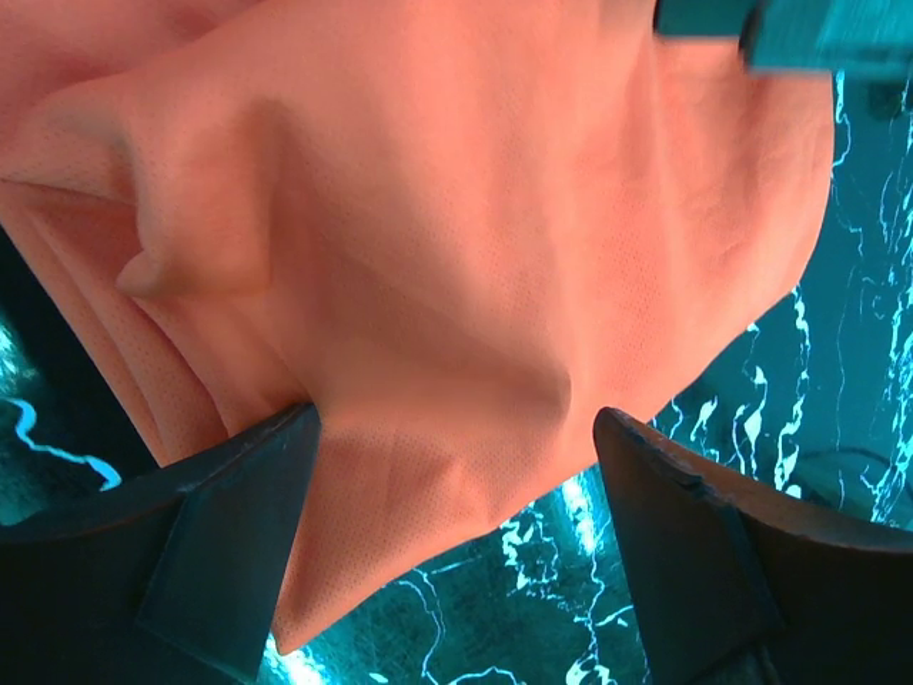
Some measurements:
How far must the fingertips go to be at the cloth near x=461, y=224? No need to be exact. 5cm
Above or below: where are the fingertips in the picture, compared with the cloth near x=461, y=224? below
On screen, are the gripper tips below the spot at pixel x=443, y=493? no
